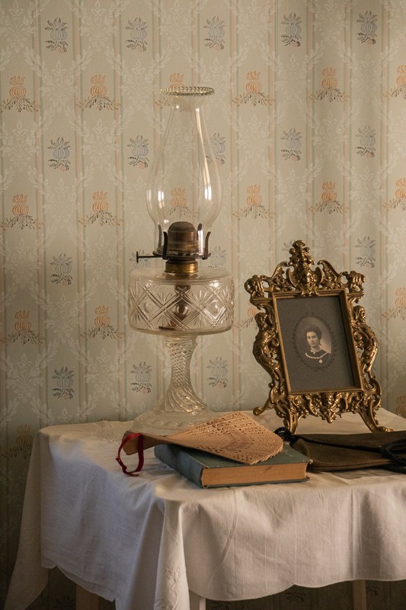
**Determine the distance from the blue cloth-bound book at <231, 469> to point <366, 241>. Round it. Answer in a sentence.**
The actual distance between the blue cloth-bound book at <231, 469> and point <366, 241> is close to 2 feet.

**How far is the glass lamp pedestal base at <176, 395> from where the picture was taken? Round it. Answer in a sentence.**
Seen from the camera, the glass lamp pedestal base at <176, 395> lies at a depth of 5 feet.

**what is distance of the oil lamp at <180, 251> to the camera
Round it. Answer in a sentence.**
The camera's distance to the oil lamp at <180, 251> comes out to 5 feet.

